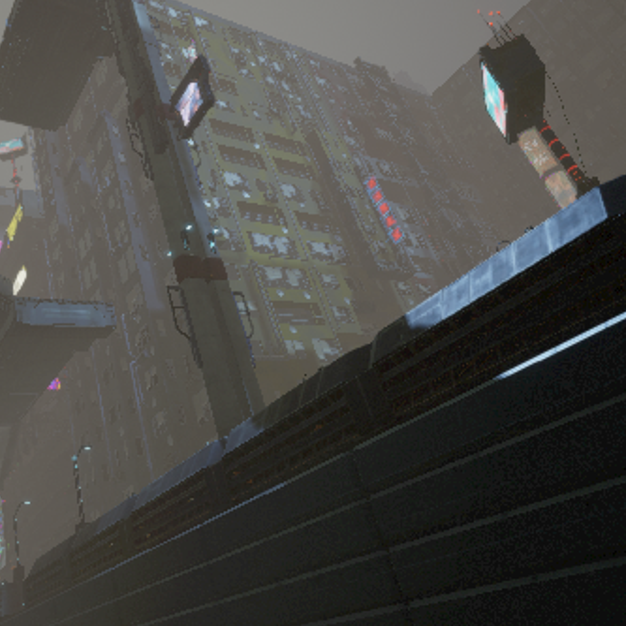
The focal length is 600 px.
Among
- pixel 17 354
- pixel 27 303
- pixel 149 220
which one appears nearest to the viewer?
pixel 27 303

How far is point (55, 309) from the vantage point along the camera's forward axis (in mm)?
32075

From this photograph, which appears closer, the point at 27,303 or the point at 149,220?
the point at 27,303

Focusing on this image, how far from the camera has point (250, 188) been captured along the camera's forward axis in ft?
158

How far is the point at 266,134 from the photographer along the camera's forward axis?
54.1m

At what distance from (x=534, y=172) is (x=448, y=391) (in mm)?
65727

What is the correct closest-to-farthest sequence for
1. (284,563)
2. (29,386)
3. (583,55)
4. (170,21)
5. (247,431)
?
(284,563)
(247,431)
(29,386)
(170,21)
(583,55)

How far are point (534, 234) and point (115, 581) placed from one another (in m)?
17.2

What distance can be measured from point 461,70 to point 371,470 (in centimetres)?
7726

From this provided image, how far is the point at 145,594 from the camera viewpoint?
1839 centimetres

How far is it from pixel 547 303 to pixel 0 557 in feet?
226

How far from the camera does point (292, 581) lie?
13797mm

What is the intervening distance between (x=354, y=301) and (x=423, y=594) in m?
37.7

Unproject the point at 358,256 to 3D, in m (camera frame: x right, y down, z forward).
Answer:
(3.39, -4.90, 52.08)

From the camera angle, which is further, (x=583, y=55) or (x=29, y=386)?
(x=583, y=55)

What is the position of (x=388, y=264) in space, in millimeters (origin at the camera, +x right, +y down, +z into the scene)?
(5759, -4202, 51609)

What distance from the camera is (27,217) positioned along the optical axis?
63.3 meters

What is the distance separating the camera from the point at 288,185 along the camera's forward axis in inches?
2046

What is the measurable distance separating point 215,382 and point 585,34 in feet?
222

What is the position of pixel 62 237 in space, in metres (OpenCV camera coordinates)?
(-23.10, -6.95, 51.95)

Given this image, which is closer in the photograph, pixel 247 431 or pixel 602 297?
pixel 602 297

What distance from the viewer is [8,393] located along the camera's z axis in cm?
3945

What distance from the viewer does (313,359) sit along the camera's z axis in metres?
42.5
